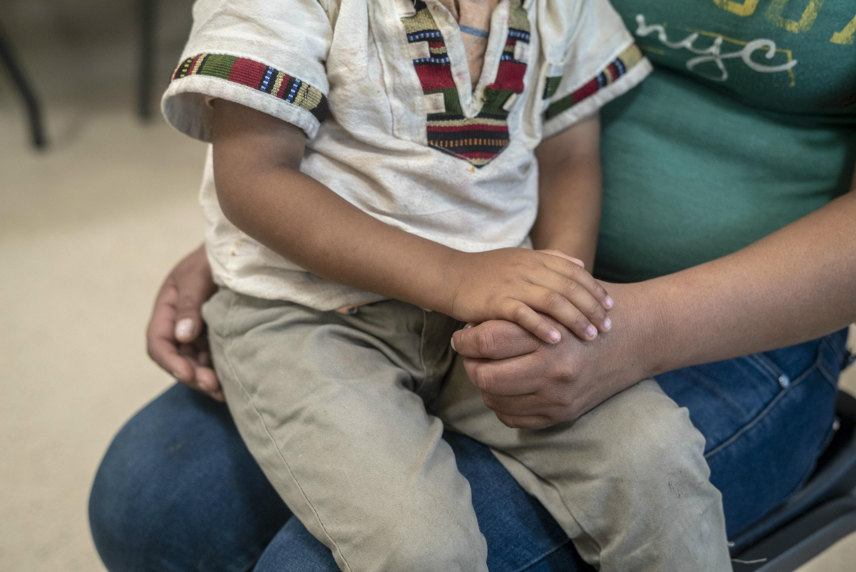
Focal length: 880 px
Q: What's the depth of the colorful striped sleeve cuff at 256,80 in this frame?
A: 25.8 in
